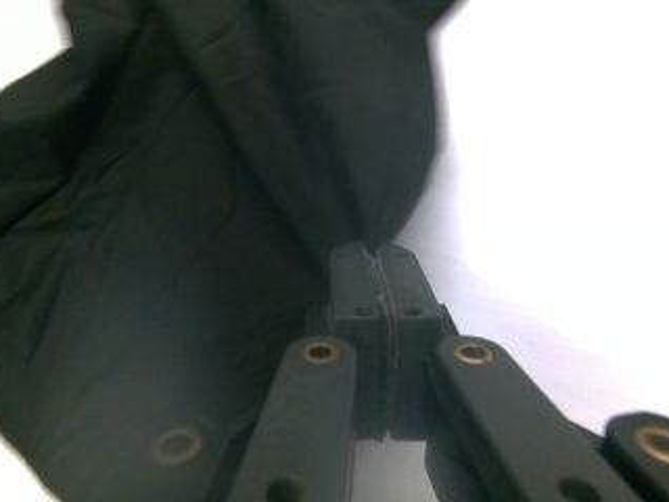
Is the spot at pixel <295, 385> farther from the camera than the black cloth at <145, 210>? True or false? false
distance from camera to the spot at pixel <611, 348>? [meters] Maybe 0.124 meters.
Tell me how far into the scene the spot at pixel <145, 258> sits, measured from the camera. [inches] 6.3 inches or so.
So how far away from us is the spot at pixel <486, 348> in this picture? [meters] Close to 0.071 meters.
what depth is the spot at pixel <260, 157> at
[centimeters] I'd say 16.1 centimeters.
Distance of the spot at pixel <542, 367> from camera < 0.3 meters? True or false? true
